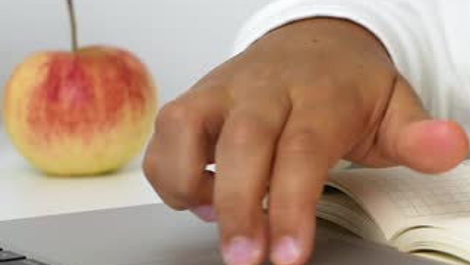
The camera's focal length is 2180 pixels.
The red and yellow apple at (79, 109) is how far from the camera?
approximately 100.7 centimeters

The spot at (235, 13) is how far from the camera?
approximately 123.2 centimeters

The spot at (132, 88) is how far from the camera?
approximately 102.1 centimeters

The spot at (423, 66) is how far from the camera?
approximately 95.7 centimeters

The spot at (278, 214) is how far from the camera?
approximately 69.2 centimeters

